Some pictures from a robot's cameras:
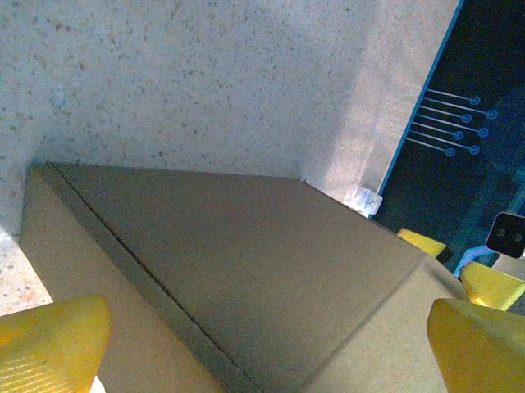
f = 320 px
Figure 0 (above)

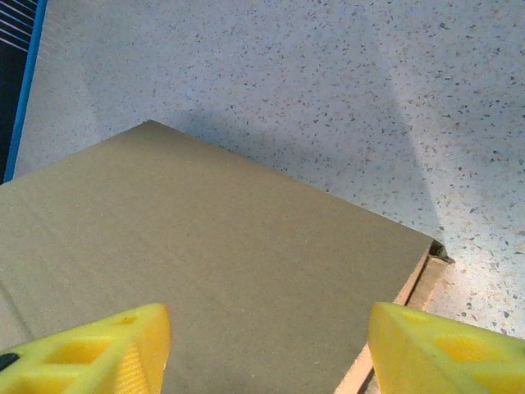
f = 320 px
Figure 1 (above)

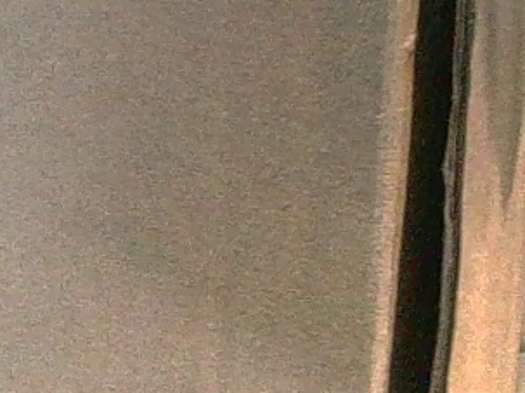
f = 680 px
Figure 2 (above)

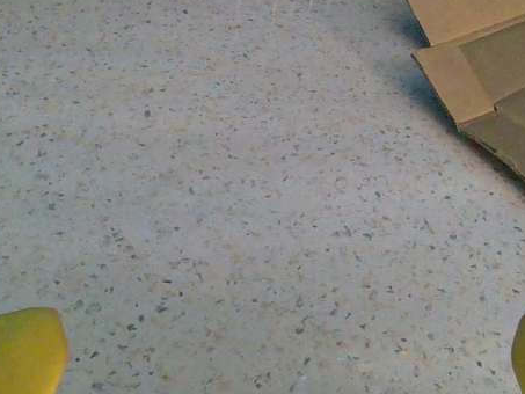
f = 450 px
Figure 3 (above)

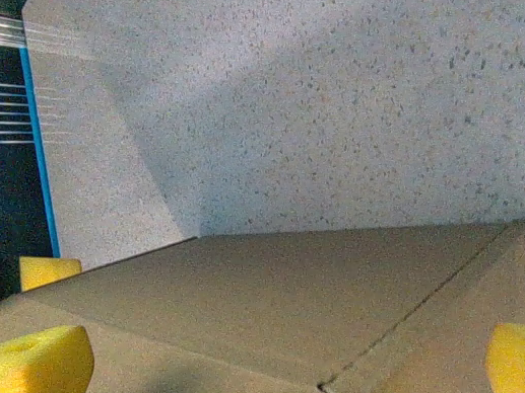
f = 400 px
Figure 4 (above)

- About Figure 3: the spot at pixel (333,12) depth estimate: 13 inches.
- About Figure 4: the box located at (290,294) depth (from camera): 6 inches.
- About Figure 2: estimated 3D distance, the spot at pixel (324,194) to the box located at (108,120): 2 inches.
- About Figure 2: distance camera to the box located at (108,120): 5 inches.
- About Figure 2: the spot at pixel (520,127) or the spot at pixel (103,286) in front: The spot at pixel (520,127).
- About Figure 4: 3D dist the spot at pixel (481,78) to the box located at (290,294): 6 inches.
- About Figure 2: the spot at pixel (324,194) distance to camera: 5 inches.
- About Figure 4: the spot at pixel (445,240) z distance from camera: 7 inches.
